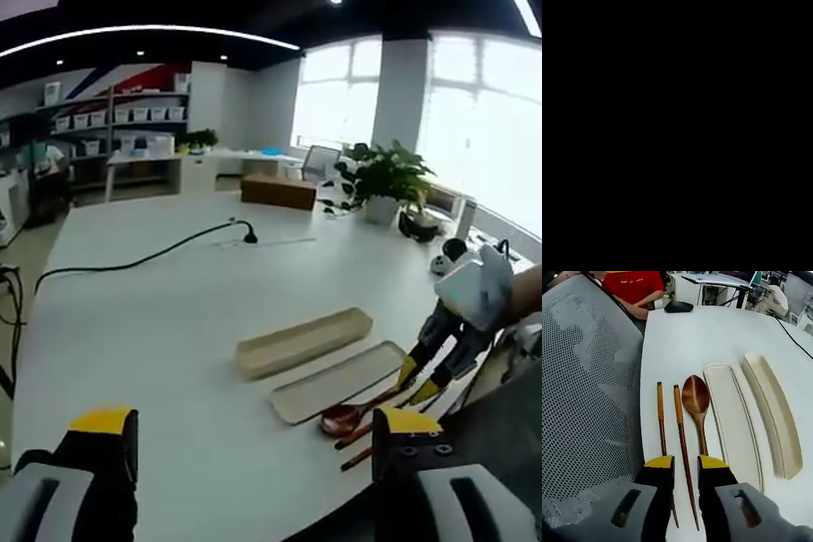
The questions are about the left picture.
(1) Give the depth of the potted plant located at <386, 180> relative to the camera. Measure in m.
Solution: 0.956m
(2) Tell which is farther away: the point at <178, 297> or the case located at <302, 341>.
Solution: the point at <178, 297>
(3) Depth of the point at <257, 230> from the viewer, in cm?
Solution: 78.8cm
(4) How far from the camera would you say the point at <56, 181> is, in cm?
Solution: 330.5cm
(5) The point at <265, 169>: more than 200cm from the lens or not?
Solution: yes
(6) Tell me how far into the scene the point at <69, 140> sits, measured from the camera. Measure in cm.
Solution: 395.3cm
